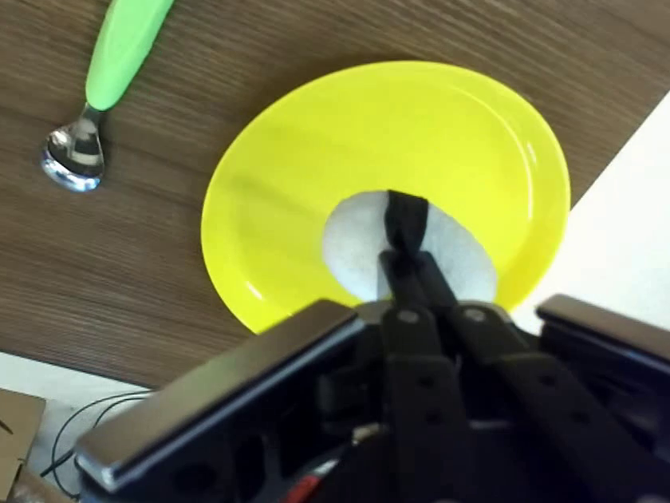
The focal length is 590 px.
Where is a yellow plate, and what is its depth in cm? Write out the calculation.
Position in the image: (417, 128)
Edge pixels: (203, 208), (567, 174)
Size in pixels = √((567 - 203)² + (208 - 174)²) = 366 px
True size ≈ 17.8 cm
Depth = focal length · true size / size in pixels = 590 · 17.8 / 366 = 28.7 cm
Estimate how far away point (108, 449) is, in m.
0.085
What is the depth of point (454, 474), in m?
0.075
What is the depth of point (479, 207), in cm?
30.7
